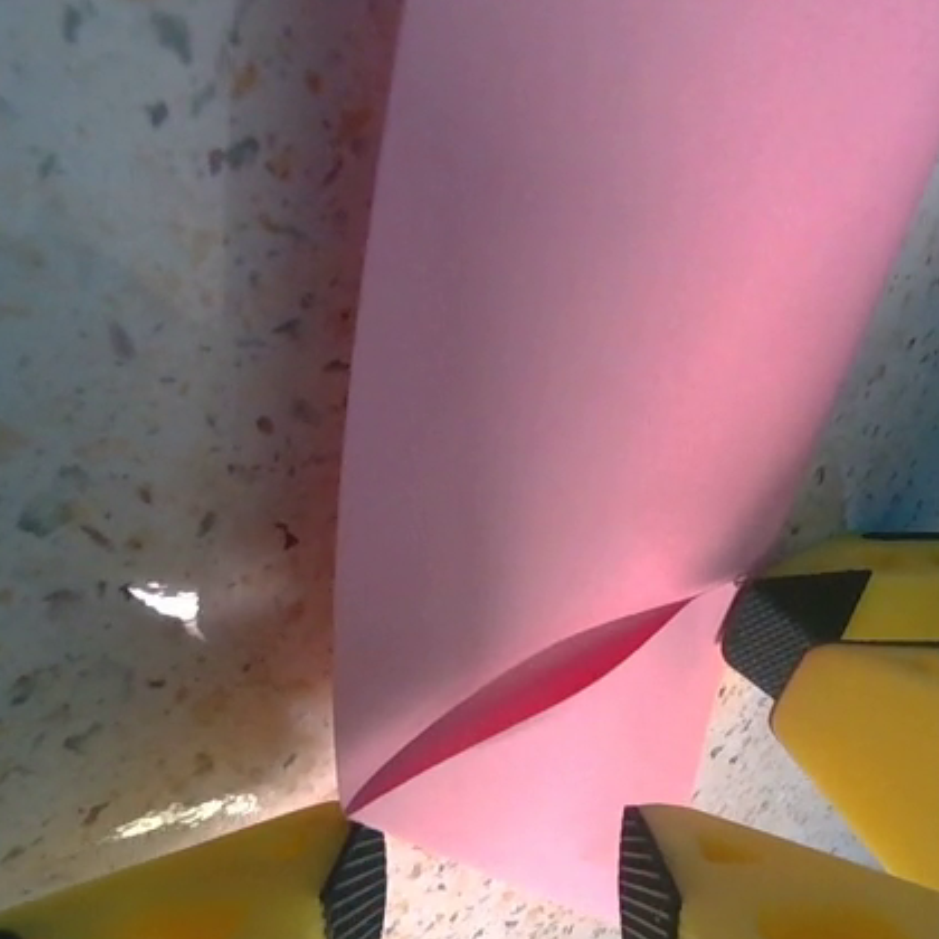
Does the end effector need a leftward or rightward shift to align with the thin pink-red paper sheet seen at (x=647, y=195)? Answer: Right
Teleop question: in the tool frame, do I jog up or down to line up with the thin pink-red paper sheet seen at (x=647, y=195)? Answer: Up
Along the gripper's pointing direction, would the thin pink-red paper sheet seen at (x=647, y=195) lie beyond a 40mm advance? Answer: No
